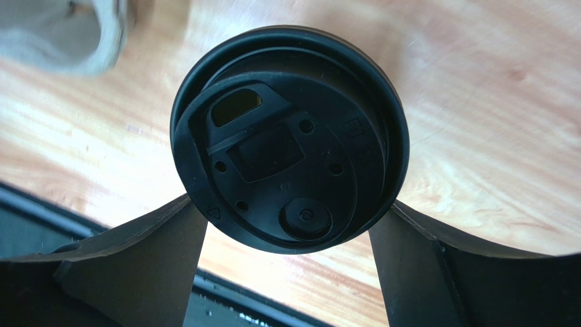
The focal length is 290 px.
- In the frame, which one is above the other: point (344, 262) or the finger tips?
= the finger tips
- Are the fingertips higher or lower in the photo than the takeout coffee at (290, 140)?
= lower
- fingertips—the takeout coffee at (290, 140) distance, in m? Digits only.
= 0.063
